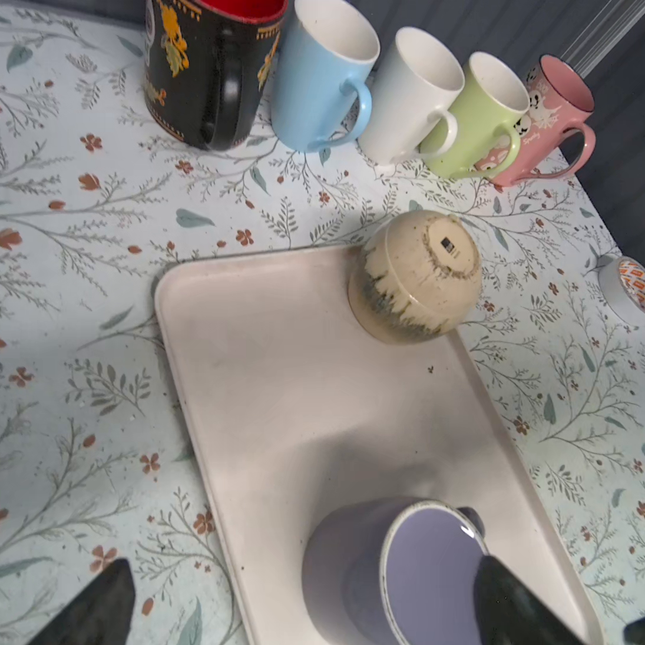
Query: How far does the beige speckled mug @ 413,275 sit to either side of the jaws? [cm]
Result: That's 8.3 cm right.
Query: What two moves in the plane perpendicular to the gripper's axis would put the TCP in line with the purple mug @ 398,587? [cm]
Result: Move 4.4 cm right and 8.5 cm down.
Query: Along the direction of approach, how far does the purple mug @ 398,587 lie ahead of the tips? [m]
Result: 0.055 m forward.
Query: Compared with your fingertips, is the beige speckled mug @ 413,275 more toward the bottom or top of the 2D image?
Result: The beige speckled mug @ 413,275 is nearer the top of the 2D image than the fingertips.
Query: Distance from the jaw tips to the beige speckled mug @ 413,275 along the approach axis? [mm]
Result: Looks like 226 mm.
